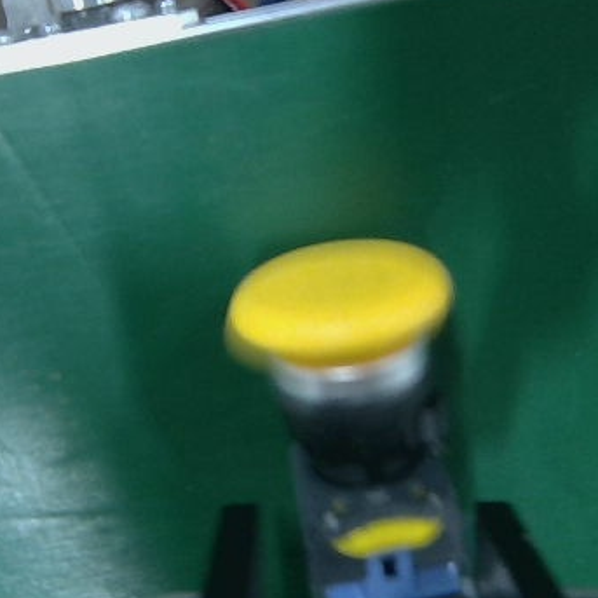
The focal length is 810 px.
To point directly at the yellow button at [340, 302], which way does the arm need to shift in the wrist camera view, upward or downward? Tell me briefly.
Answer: In the picture, up.
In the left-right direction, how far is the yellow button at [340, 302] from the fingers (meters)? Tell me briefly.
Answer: Roughly 0.005 m left for the yellow button at [340, 302].
